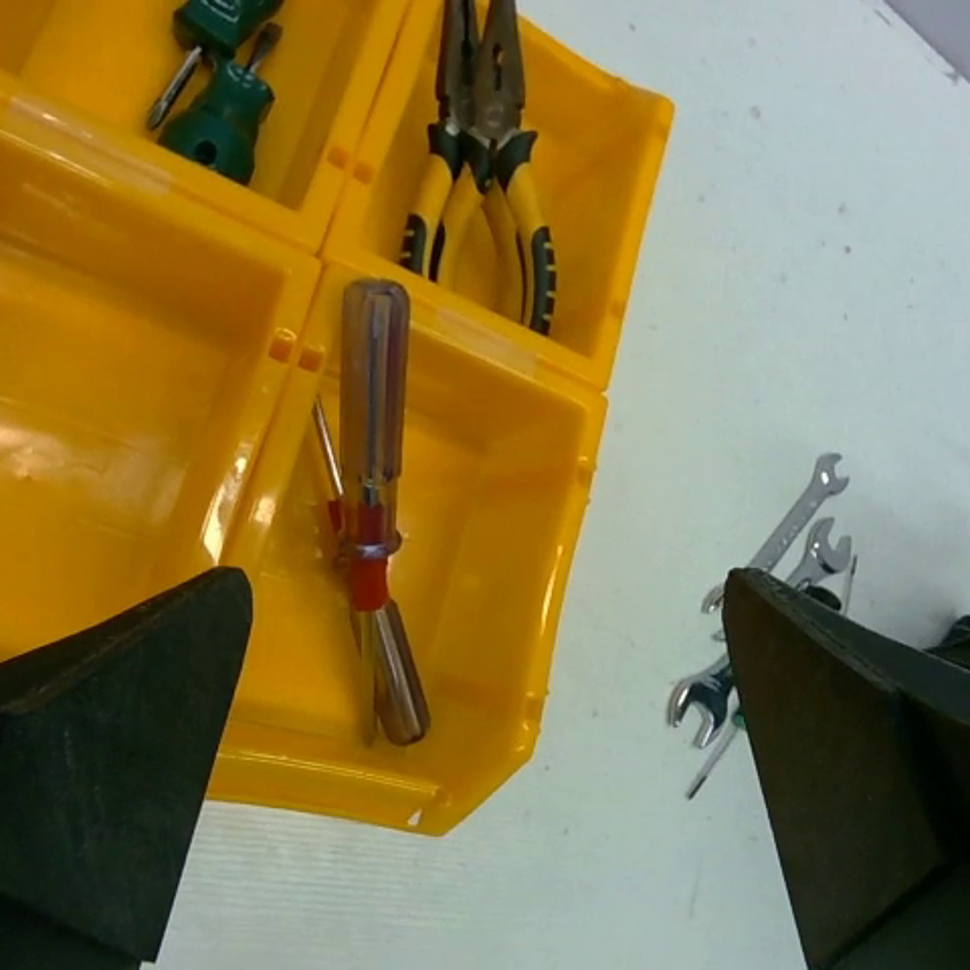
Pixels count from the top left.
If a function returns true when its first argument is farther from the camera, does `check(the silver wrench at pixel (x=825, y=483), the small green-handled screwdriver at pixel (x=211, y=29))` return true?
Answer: Yes
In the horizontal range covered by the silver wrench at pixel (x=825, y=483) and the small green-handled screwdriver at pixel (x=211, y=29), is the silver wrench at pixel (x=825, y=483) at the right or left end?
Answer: Right
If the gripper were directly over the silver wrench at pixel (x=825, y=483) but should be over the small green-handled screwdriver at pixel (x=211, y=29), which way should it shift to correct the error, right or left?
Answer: Left
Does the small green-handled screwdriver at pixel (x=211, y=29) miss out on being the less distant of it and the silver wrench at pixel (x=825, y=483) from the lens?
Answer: No
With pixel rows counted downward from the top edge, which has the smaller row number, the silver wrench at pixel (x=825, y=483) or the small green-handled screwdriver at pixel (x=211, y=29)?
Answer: The small green-handled screwdriver
